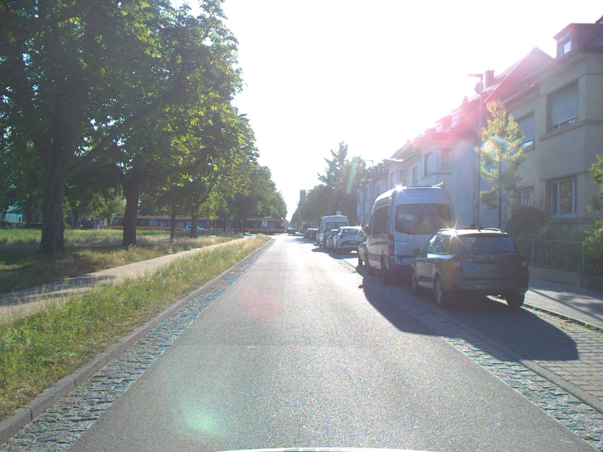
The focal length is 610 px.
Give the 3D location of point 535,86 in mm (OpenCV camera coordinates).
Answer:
(9406, -5329, 24441)

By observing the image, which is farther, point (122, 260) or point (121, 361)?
point (122, 260)

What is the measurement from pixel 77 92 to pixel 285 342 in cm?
1358

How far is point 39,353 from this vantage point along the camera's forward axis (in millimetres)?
6623

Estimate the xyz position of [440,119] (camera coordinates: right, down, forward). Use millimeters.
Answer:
(10193, -7497, 44833)

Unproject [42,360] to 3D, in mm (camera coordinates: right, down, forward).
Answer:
(-2677, 1328, 6286)

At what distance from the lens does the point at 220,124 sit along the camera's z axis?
29083 millimetres

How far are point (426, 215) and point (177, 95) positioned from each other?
9.39 metres

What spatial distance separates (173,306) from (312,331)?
3.28 meters

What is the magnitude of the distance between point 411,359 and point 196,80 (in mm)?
14238

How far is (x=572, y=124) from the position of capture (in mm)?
20577

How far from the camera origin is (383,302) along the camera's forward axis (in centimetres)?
1259

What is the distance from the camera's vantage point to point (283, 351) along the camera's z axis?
7.33m

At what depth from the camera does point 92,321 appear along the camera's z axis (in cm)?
865

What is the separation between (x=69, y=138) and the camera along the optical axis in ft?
65.8

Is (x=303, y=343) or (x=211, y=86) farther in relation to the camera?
(x=211, y=86)

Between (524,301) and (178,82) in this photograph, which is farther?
(178,82)

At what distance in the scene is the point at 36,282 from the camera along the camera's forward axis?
14.0 m

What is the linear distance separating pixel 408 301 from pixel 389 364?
6.55 metres

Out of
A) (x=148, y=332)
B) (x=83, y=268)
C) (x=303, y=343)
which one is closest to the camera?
(x=303, y=343)

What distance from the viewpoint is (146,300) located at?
11.2 m

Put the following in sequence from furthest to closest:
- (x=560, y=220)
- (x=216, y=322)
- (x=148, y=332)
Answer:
1. (x=560, y=220)
2. (x=216, y=322)
3. (x=148, y=332)

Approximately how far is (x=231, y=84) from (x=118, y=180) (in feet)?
37.3
